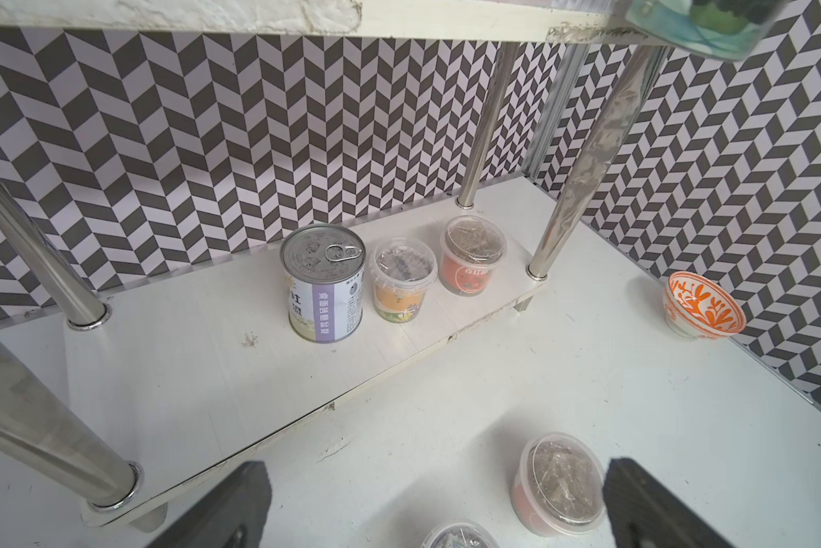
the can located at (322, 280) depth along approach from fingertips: 199 mm
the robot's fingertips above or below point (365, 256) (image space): below
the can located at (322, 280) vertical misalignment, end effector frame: down by 55 mm
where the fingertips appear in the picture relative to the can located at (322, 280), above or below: below
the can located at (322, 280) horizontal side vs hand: left
